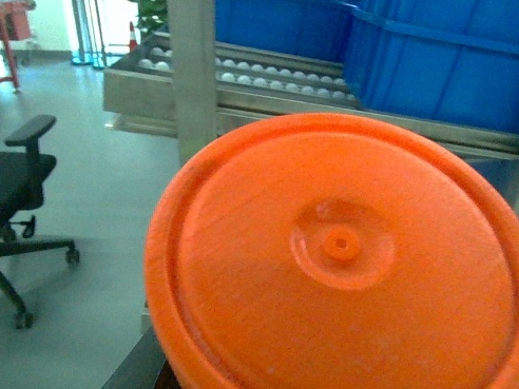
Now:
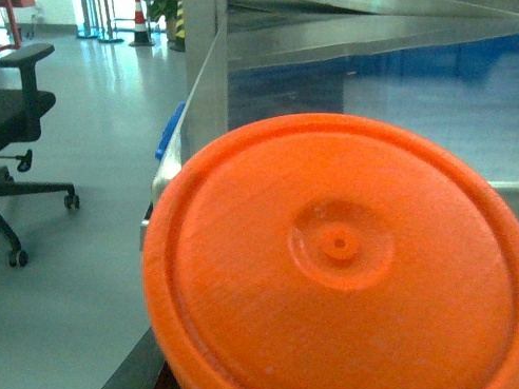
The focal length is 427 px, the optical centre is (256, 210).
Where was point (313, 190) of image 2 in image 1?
moved
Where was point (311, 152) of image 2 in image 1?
moved
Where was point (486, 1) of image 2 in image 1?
[444, 137]
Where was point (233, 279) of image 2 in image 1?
moved
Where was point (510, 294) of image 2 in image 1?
on the gripper
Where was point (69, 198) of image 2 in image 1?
[69, 253]
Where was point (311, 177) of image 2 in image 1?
moved
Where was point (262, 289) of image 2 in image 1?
moved
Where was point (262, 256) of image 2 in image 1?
moved
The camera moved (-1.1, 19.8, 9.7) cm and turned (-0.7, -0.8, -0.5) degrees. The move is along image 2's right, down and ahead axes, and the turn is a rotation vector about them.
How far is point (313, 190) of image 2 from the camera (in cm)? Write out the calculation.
In image 1: it moved, so can't triangulate
Depth ≈ 6.1 cm
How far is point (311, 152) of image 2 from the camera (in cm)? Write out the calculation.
In image 1: it moved, so can't triangulate
Depth ≈ 6.3 cm
